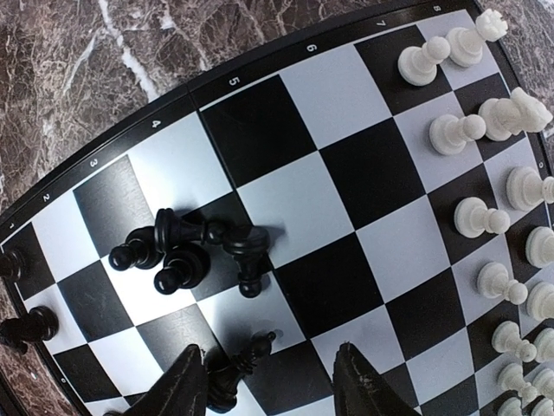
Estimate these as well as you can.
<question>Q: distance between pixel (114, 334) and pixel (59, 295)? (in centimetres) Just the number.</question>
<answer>3.3</answer>
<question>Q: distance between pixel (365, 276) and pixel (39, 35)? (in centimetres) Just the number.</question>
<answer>21.5</answer>
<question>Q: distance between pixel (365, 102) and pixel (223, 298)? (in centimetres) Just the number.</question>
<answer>8.9</answer>
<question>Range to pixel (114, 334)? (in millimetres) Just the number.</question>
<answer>110</answer>
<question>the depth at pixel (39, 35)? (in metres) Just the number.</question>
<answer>0.119</answer>
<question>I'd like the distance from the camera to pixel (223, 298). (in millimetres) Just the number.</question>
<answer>107</answer>
